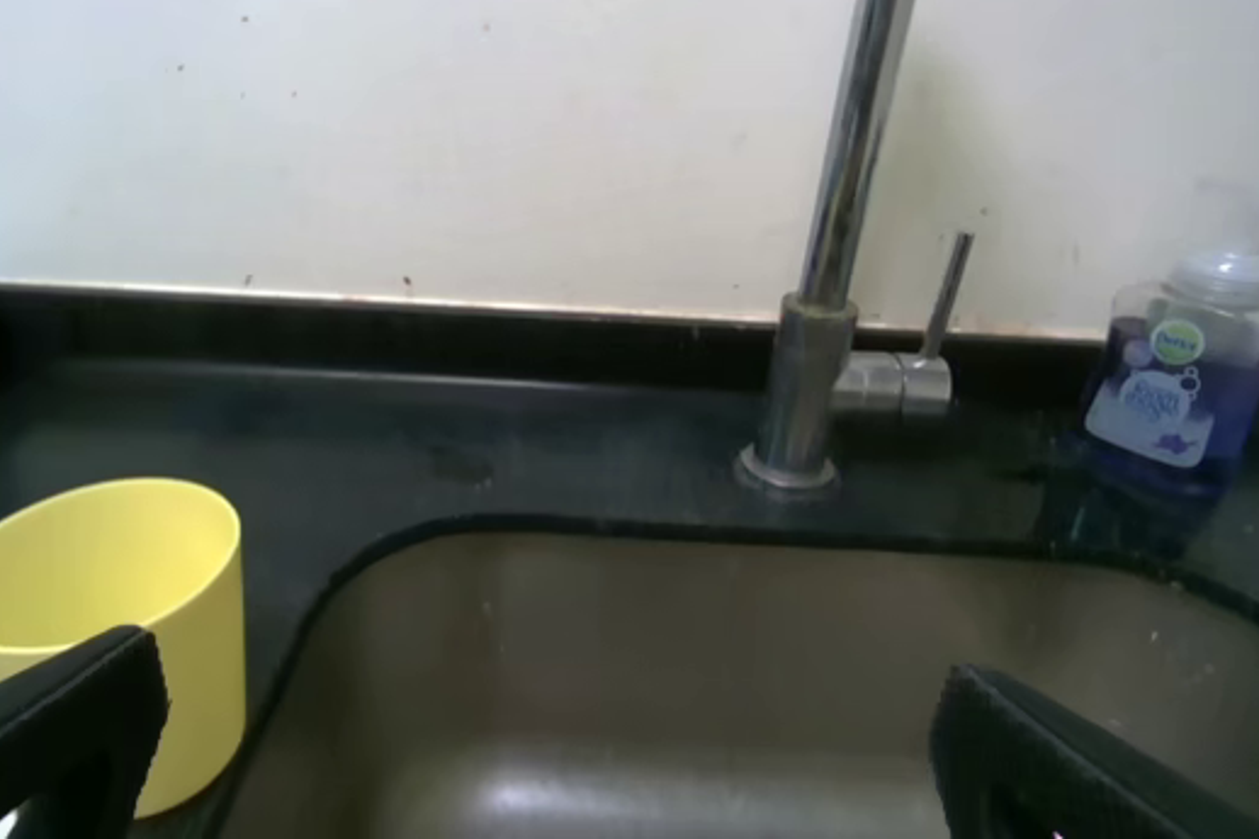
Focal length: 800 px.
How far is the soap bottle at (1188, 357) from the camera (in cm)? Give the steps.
Physical span ≈ 12.2 cm
Opposite edges: (1124, 485), (1241, 255)
Span in pixels = √((1241 − 1124)² + (485 − 255)²) = 258 px
Distance from the camera = focal length × physical span ÷ span in pixels = 800 × 12.2 ÷ 258 = 37.8 cm
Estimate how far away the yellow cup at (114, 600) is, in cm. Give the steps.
Physical span ≈ 8.8 cm
Opposite edges: (15, 515), (243, 711)
Span in pixels = √((243 − 15)² + (711 − 515)²) = 301 px
Distance from the camera = focal length × physical span ÷ span in pixels = 800 × 8.8 ÷ 301 = 23.4 cm
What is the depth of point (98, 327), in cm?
48.2
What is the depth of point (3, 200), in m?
0.466
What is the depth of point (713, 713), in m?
0.380
